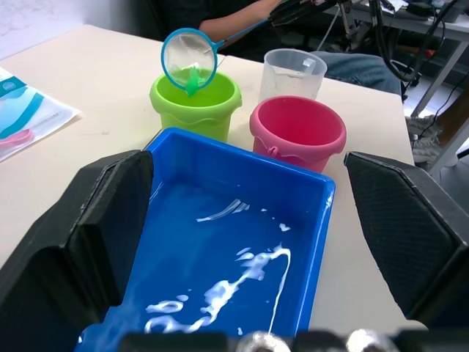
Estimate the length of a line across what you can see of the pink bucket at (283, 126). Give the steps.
Real size ≈ 11.0 cm
Edge pixels: (251, 116), (344, 145)
Apparent size = sqrt((344 - 251)^2 + (145 - 116)^2) = 97 px
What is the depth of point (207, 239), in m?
0.307
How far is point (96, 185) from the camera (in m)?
0.066
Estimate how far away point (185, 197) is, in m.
0.344
